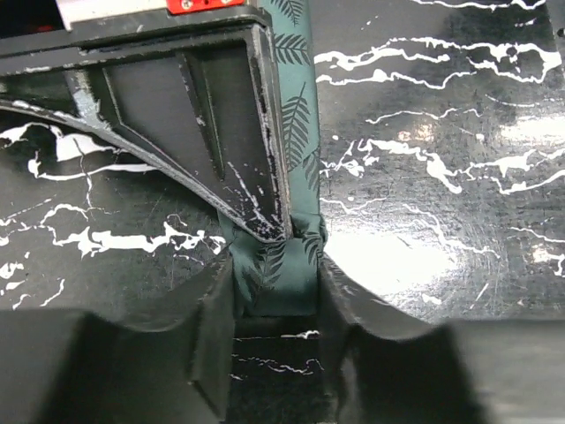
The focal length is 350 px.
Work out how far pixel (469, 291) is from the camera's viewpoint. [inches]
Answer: Roughly 6.1 in.
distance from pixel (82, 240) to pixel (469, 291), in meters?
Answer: They're about 0.176 m apart.
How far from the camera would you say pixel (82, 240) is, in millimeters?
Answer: That's 153 mm.
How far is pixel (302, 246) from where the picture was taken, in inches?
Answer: Maybe 5.2 in.
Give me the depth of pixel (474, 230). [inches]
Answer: Estimated at 6.4 in.
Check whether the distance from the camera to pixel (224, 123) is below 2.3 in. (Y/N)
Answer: N
